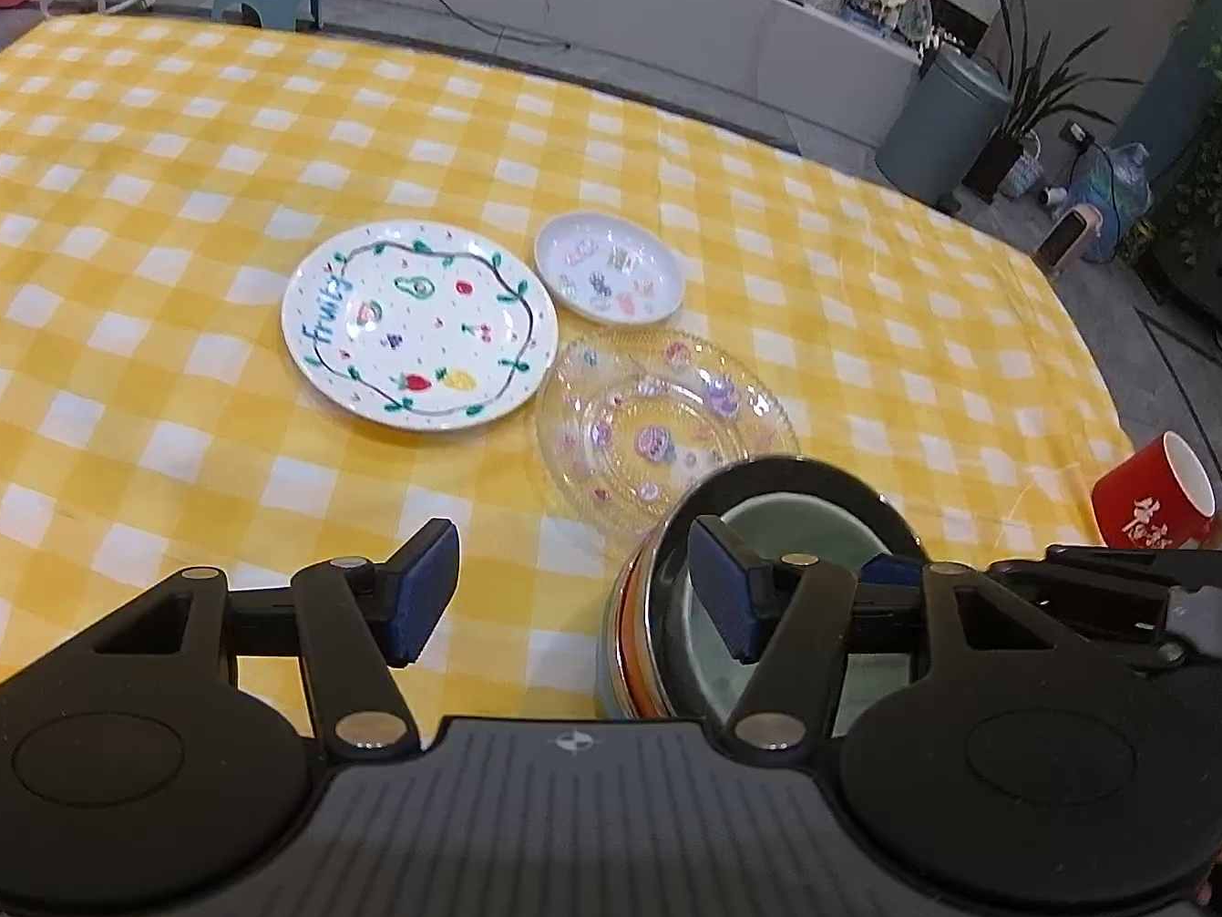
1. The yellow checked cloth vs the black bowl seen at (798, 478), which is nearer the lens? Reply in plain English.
The black bowl is the nearer one.
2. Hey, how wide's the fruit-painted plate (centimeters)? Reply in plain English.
The fruit-painted plate: about 14.9 cm.
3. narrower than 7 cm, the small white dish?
No
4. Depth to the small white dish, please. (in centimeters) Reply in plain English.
Close to 43.6 cm.
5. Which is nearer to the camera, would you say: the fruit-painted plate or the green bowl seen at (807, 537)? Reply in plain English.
Should be the green bowl.
